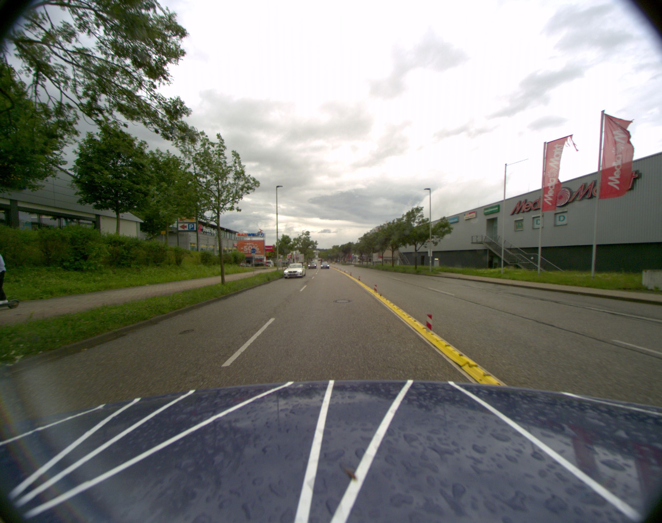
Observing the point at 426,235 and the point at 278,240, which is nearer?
the point at 278,240

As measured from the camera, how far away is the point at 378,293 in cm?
1060

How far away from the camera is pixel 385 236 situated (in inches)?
1552

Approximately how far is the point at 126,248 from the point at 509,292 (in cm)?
2471

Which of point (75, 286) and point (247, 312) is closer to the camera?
point (247, 312)

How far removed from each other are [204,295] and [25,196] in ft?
70.4

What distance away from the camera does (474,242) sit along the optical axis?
36.6 meters

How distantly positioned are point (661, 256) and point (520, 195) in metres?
15.0

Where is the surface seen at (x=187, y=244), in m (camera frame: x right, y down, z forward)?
(-29.05, -4.00, 46.67)

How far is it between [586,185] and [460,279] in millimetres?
16555

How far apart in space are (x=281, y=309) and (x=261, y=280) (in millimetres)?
10260

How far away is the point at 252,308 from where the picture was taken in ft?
28.2

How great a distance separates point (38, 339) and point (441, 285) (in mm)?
17205

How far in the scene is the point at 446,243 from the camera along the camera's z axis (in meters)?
49.0

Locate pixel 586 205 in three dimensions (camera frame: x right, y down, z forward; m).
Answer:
(25.43, -5.85, 23.31)

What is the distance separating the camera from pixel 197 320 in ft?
23.5

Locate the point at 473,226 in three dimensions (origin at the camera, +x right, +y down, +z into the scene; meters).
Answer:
(24.49, -6.52, 40.32)

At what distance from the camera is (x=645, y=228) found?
19.0 metres

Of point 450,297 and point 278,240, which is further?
point 278,240

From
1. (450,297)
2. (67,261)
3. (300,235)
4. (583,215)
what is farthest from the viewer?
(300,235)

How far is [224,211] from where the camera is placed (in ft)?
42.9

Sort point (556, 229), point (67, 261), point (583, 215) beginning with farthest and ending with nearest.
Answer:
point (556, 229), point (583, 215), point (67, 261)

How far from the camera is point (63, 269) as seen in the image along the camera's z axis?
13.2 m
